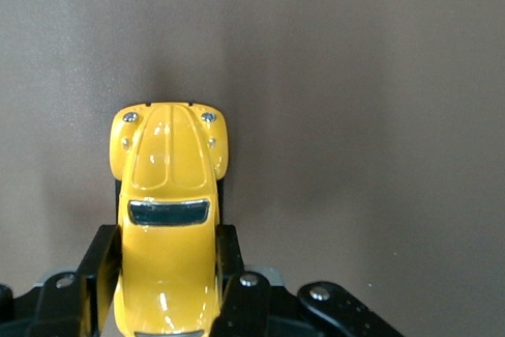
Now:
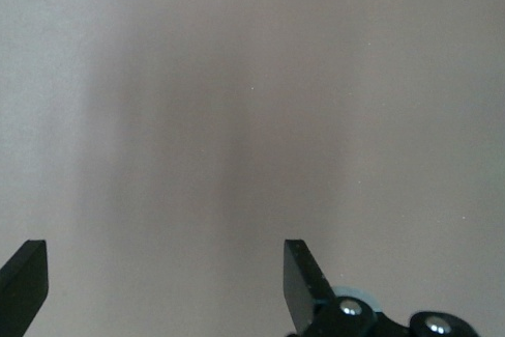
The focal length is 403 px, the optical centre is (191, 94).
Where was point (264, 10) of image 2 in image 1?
[376, 129]
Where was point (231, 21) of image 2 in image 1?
[308, 167]
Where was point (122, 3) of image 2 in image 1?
[77, 181]
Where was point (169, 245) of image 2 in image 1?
out of view
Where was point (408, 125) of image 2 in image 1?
out of view
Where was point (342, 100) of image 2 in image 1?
out of view
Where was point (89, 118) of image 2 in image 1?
out of view
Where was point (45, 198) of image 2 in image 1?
out of view
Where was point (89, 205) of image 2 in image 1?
out of view
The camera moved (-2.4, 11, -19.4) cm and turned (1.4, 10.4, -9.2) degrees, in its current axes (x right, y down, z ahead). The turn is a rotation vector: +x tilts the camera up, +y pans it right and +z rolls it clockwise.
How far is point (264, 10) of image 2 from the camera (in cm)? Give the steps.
Match in image 1: (376, 129)
Lens distortion: small
With the camera's turn undone = (376, 129) rotated by (-1.4, -10.4, 9.2) degrees = (286, 158)
Parallax in y = 158 - 10 = 148 px
Pixels from centre = 158 - 94 = 64 px
Depth = (focal length * move down - pixels from centre * move ahead) / parallax = (403 * 11 - 64 * (-19.4)) / 148 = (4433 - (-1241.6)) / 148 = 5674.6 / 148 = 38.3 cm
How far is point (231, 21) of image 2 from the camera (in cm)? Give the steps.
Match in image 1: (308, 167)
Lens distortion: small
With the camera's turn undone = (308, 167) rotated by (-1.4, -10.4, 9.2) degrees = (219, 186)
Parallax in y = 186 - 21 = 165 px
Pixels from centre = 186 - 94 = 92 px
Depth = (focal length * move down - pixels from centre * move ahead) / parallax = (403 * 11 - 92 * (-19.4)) / 165 = (4433 - (-1784.8)) / 165 = 6217.8 / 165 = 37.7 cm
